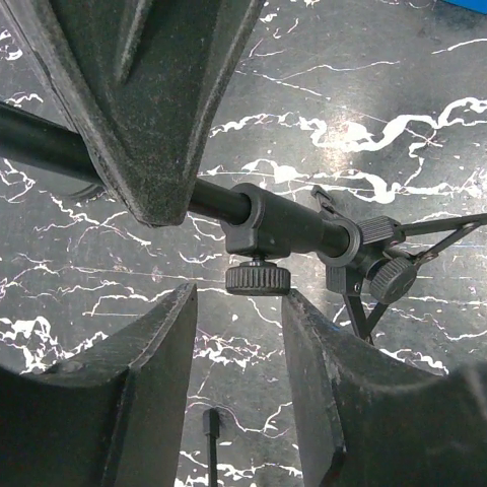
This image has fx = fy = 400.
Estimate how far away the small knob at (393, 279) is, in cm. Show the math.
Real size ≈ 2.4 cm
Opposite edges: (375, 298), (410, 263)
Apparent size = √((410 - 375)² + (298 - 263)²) = 49 px
Distance = focal length × real size / apparent size = 400 × 2.4 / 49 = 19.6 cm
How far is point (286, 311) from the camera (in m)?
0.126
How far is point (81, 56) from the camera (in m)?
0.076
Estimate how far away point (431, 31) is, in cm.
28.4
